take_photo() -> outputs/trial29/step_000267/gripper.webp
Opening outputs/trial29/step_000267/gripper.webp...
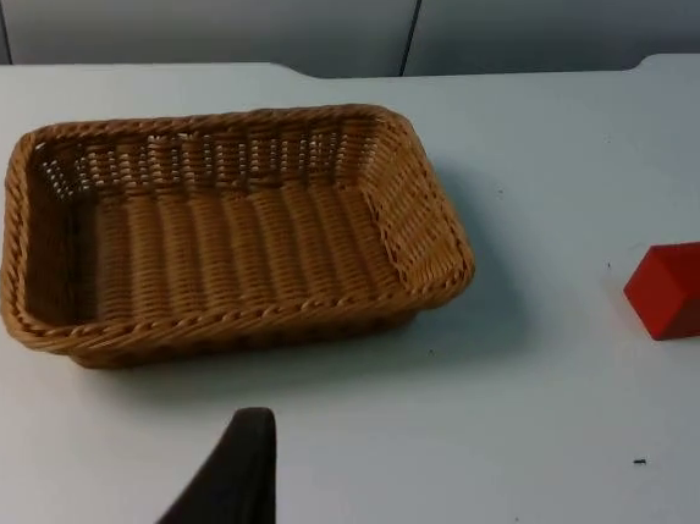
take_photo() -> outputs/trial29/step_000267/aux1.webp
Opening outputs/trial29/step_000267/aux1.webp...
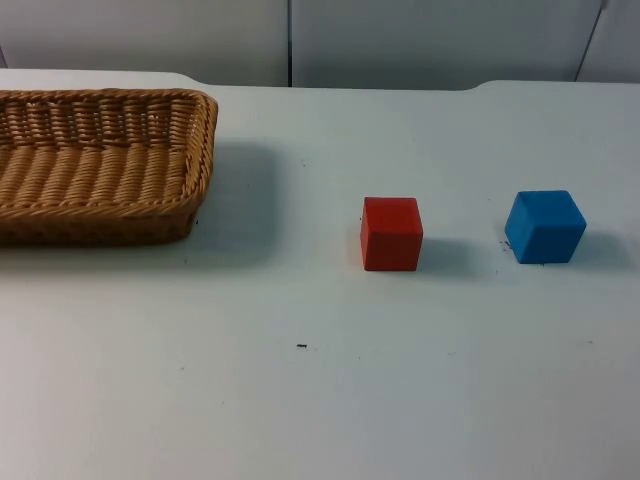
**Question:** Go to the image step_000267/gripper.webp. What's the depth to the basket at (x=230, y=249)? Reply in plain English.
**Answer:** The depth of the basket at (x=230, y=249) is 22.0 inches.

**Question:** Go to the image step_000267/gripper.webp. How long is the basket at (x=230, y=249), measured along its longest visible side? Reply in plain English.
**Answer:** The length of the basket at (x=230, y=249) is about 11.7 inches.

